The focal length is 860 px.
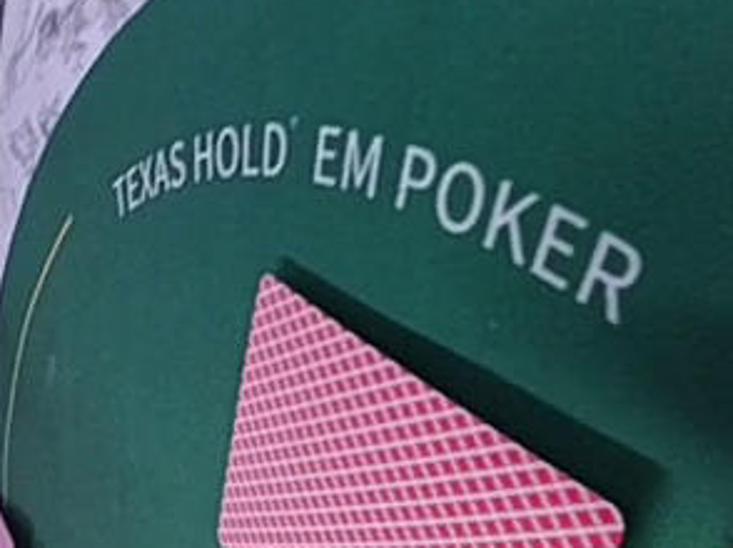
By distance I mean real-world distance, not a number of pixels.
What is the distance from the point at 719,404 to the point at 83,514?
22.2cm

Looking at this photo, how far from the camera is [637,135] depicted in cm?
10.4

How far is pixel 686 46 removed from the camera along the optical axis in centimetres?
9.8

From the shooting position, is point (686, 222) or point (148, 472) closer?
point (686, 222)

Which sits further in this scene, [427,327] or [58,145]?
[58,145]

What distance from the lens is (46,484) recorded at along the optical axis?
29.2 centimetres

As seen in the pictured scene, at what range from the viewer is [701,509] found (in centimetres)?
9.8

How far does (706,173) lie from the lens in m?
0.097

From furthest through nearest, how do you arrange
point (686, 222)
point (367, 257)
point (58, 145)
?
point (58, 145) > point (367, 257) > point (686, 222)

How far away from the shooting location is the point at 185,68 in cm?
19.9

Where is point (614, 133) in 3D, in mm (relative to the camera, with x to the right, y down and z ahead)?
(32, -18, 107)

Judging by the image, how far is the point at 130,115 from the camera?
224mm

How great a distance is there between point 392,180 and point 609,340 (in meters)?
0.049

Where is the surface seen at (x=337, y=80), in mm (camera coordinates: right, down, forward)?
(-5, -35, 152)

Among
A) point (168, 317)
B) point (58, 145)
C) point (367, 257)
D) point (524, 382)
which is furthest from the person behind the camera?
point (58, 145)

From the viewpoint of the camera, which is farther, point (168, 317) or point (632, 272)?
point (168, 317)

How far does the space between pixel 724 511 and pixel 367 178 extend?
80 mm

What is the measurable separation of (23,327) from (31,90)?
0.088m

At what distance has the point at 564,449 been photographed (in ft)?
0.376

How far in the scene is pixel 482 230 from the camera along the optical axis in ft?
0.413

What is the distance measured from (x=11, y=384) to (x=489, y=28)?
0.870 feet

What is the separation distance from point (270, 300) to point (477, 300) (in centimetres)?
5.2

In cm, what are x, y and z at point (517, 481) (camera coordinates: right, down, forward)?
(2.1, 3.0, 11.8)
